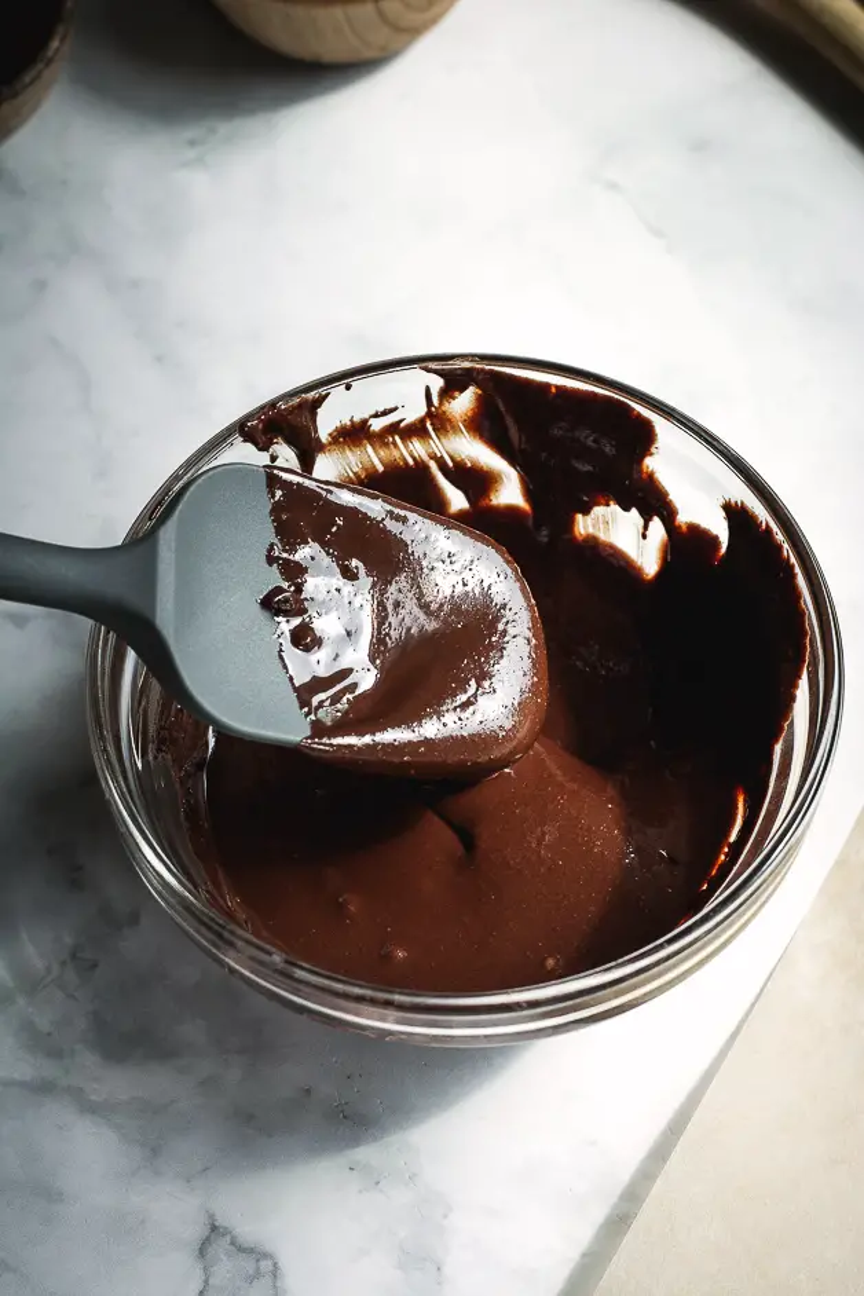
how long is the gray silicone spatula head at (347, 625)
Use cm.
It comes to about 9.4 cm.
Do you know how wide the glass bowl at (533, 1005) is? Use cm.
Just about 16.3 cm.
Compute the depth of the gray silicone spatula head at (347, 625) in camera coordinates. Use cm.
Estimated at 44.2 cm.
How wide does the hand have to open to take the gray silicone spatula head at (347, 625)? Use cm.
It's about 5.7 cm across.
